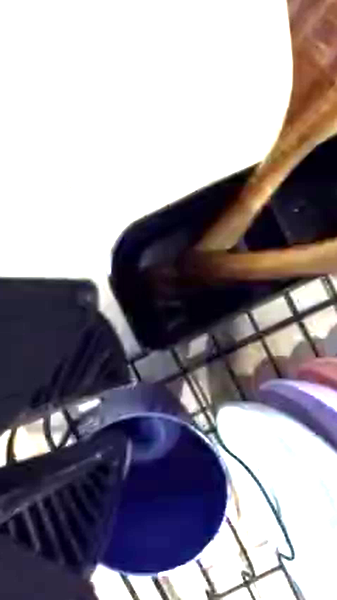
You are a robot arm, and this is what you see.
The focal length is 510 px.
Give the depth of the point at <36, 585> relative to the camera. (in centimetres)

14.1cm

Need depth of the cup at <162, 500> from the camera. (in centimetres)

27.4cm

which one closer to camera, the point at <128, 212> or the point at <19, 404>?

the point at <19, 404>

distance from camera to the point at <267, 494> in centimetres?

31.4cm

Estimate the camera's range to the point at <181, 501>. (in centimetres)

26.9cm

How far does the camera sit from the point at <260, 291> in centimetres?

24.2cm

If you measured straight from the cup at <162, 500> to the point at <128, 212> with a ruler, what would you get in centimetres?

17.7cm

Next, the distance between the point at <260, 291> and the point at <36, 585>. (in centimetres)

15.3cm

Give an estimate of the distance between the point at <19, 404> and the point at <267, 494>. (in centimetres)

22.8cm

